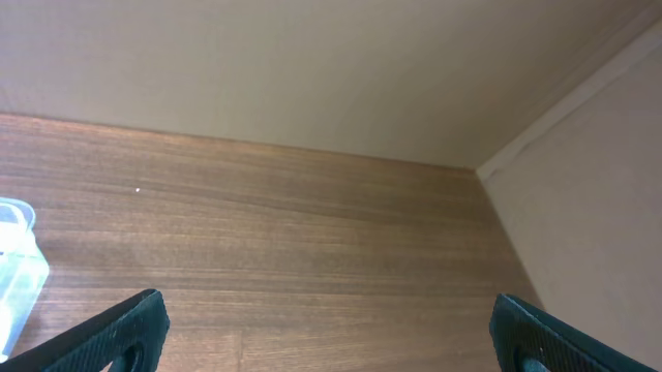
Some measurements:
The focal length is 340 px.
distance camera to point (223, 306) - 37.9 centimetres
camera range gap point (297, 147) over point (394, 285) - 9.0 centimetres
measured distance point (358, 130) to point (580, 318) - 45.3 centimetres
